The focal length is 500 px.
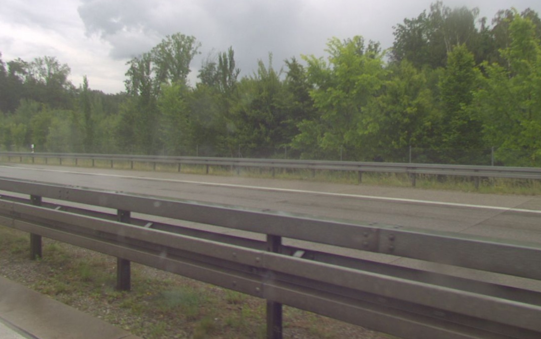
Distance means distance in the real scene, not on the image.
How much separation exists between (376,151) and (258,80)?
8.09 m

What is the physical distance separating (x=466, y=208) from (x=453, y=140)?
6.87 m

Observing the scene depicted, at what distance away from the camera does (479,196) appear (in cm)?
1405

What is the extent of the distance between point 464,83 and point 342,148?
5.72 meters

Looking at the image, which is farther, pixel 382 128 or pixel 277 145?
pixel 277 145

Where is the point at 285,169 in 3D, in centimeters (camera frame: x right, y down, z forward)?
(60, -1, 1943)

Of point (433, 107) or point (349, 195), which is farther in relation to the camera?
point (433, 107)

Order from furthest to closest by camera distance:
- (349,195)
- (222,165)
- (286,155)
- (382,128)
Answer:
(286,155)
(222,165)
(382,128)
(349,195)

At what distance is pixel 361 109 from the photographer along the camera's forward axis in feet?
69.4

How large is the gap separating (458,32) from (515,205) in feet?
226

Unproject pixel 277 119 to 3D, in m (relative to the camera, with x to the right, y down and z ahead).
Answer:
(0.34, -2.34, 23.87)

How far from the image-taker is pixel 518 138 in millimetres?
17328

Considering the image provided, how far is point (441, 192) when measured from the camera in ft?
49.0

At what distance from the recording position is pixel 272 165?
20.0 metres

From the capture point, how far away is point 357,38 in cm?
2069

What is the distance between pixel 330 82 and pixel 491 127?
23.3 ft

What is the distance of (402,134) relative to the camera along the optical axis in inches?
791

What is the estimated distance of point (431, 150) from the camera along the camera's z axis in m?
19.0

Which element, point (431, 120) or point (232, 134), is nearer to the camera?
point (431, 120)

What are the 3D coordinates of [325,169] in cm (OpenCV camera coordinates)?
(202, 0, 1837)

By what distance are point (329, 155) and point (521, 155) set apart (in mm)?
7980

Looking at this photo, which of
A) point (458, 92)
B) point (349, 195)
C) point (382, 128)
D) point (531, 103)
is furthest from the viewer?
point (382, 128)

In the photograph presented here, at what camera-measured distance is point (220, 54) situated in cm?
2652
